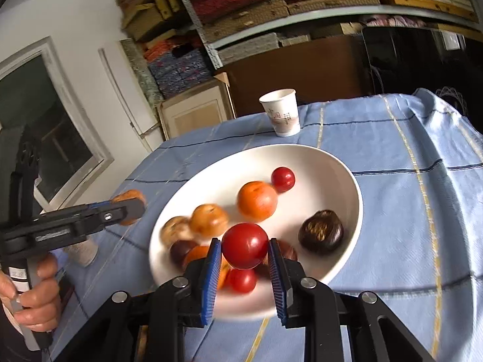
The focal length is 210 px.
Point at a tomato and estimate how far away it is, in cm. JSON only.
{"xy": [244, 244], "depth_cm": 11.6}
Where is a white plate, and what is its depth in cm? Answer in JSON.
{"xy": [325, 184], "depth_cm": 23.4}
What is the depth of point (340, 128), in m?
0.34
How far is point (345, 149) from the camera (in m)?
0.29
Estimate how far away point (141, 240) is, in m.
0.31
